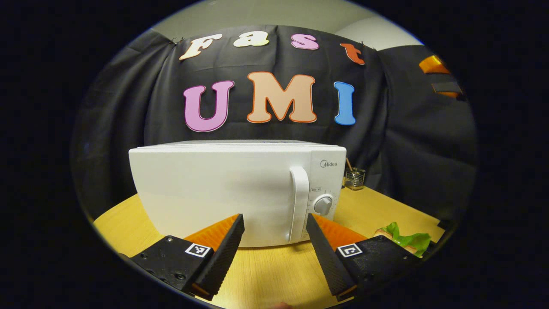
Prompt: Is the separation between the white microwave oven seen at x=223, y=193 and the camera under 300mm?
Response: yes

Prompt: Check whether the distance from the camera to the stick seen at x=349, y=165 exceeds 280mm.
Response: yes

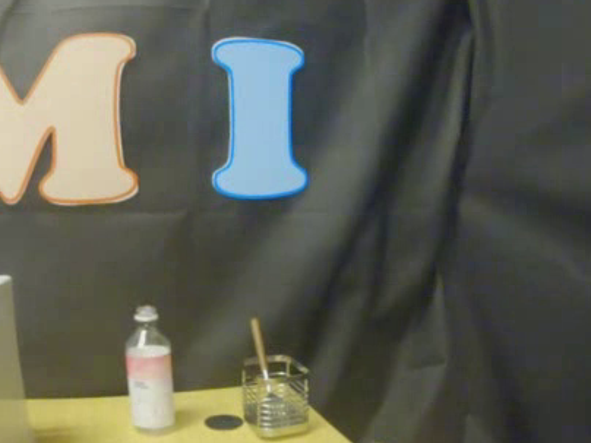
Prompt: Is the separation between pixel x=247, y=307 and the camera under 360mm?
Response: no

Prompt: Check whether the distance from the camera to pixel x=442, y=145 exceeds 400mm.
Response: yes

